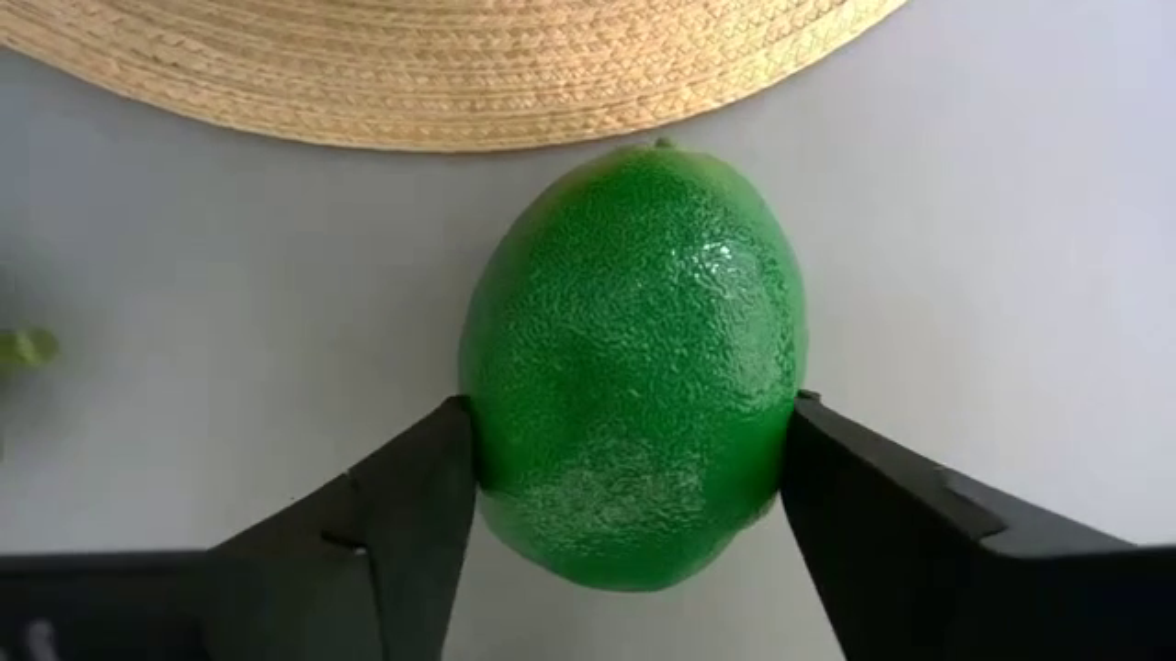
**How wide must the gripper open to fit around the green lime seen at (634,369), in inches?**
About 2.2 inches across.

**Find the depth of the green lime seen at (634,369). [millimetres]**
It's about 88 millimetres away.

